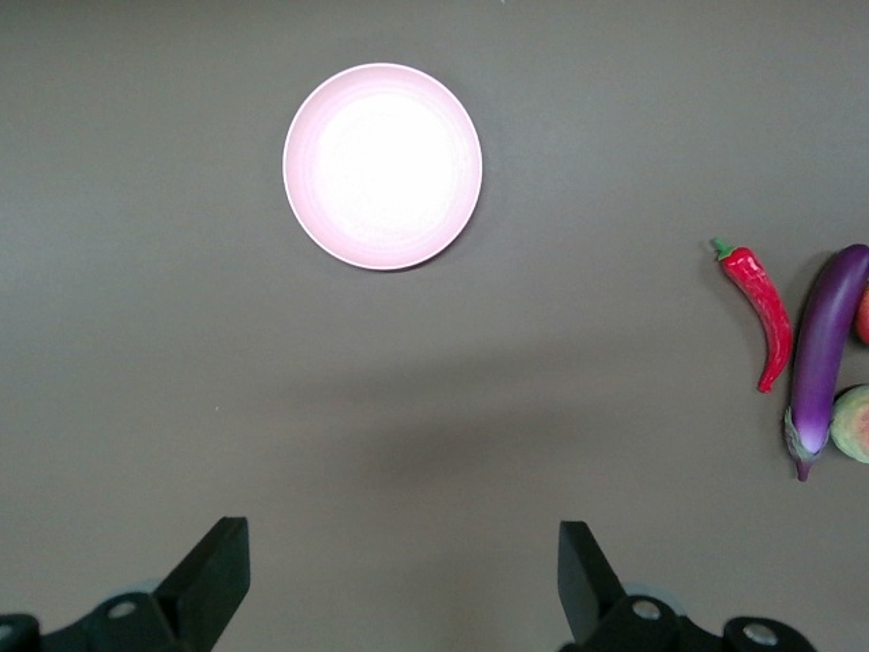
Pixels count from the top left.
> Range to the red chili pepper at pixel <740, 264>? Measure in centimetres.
52.6 cm.
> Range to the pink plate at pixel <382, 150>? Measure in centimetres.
52.9 cm.
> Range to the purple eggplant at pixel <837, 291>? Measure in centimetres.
51.1 cm.
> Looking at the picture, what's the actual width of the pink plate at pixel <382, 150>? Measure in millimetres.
196 mm.
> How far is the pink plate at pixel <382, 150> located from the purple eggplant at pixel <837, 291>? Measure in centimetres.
47.0 cm.
